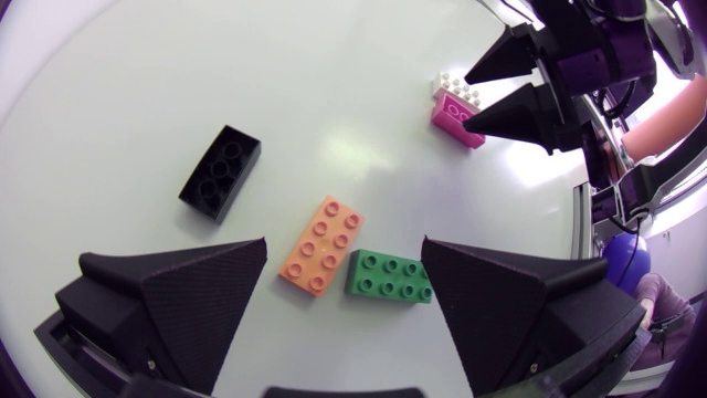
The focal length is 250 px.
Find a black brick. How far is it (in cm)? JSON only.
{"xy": [222, 170], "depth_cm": 16.1}
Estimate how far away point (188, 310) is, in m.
0.053
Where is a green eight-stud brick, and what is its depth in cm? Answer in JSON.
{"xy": [389, 274], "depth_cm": 16.2}
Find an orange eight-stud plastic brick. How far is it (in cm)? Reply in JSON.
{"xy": [322, 243], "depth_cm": 15.9}
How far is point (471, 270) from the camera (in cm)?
6.6
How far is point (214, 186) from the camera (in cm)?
15.0
